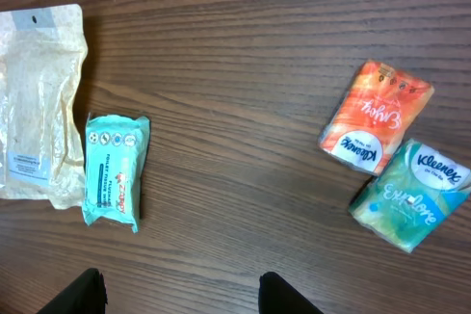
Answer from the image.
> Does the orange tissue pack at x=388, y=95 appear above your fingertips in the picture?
yes
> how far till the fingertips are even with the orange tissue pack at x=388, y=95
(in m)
0.16 meters
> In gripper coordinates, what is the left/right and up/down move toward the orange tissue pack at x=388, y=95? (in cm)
15 centimeters right, 3 centimeters up
